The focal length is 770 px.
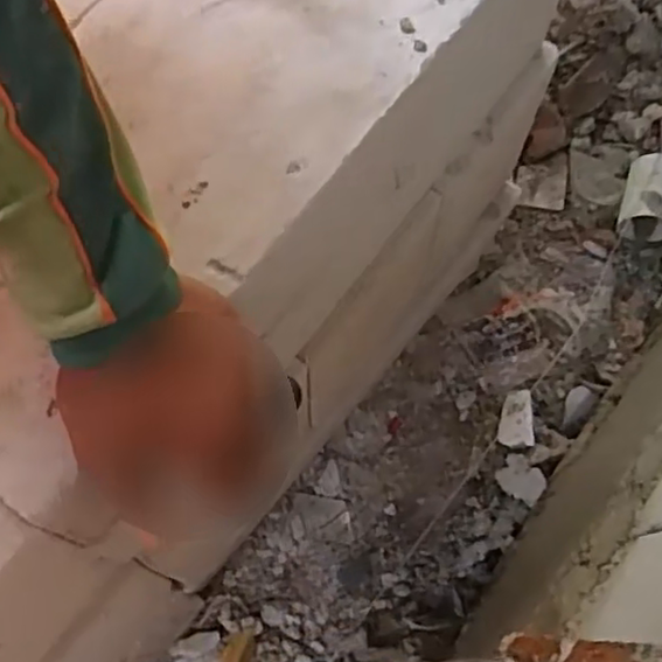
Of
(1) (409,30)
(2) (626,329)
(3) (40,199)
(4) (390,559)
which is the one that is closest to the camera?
(3) (40,199)

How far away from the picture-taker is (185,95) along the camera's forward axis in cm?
47.4

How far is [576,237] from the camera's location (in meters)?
1.127

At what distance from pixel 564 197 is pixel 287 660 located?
75.2cm

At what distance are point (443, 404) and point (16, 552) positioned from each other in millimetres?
706

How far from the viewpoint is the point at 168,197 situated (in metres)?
0.448

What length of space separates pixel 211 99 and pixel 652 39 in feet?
3.048

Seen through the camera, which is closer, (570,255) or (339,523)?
(339,523)

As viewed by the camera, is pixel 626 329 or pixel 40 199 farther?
pixel 626 329

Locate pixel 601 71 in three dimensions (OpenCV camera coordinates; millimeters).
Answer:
(403, -385, 1156)

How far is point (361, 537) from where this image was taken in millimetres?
965

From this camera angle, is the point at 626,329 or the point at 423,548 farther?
the point at 626,329

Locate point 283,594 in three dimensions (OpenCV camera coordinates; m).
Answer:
(-0.059, 0.323, 0.935)

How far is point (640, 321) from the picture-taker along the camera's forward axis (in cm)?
106.2

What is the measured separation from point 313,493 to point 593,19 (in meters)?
0.802

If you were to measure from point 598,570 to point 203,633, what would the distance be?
54.2cm

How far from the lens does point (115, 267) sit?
345mm

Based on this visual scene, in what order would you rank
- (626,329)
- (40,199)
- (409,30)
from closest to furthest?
(40,199), (409,30), (626,329)

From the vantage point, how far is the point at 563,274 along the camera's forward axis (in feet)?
3.629

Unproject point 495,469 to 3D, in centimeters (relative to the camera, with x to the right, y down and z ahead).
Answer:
(21.1, 17.8, 98.0)

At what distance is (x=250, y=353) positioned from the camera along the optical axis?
0.446m

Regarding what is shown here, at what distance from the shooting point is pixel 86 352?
36.3 centimetres

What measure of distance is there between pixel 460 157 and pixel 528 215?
0.494 metres
